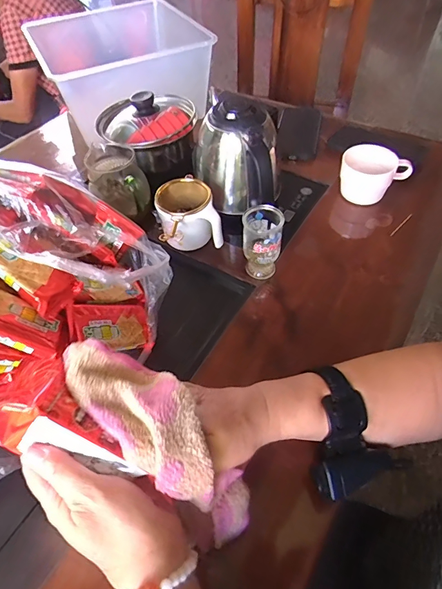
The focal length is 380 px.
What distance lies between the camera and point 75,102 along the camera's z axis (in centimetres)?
64.9

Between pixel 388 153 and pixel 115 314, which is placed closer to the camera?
pixel 115 314

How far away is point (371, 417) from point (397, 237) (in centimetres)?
32.2

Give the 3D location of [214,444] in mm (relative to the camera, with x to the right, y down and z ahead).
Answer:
(-5, 112, 285)

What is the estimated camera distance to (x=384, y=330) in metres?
0.472

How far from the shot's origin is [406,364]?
35.3 cm

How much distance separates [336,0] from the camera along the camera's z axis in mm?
1317

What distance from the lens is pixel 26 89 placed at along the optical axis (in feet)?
4.199

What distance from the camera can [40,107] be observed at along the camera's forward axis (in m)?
1.327

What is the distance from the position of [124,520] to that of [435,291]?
1.407 metres

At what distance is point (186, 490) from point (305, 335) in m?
0.250

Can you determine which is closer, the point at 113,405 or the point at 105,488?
the point at 105,488

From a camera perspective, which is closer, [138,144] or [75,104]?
[138,144]

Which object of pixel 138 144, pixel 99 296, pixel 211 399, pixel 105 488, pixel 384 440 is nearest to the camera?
pixel 105 488

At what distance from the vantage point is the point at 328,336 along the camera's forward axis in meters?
0.463

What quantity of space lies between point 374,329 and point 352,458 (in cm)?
18.4

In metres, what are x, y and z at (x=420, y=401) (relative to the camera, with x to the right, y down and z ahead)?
(0.179, 0.096, 0.343)

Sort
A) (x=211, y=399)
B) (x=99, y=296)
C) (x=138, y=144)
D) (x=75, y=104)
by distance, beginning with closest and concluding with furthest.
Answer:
(x=211, y=399)
(x=99, y=296)
(x=138, y=144)
(x=75, y=104)

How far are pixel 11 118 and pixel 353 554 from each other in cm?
157.1

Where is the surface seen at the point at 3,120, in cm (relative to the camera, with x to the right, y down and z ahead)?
(-77.3, -61.9, 136.0)

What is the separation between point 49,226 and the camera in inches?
15.74

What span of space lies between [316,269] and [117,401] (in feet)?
1.107

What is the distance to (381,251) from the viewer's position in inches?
21.24
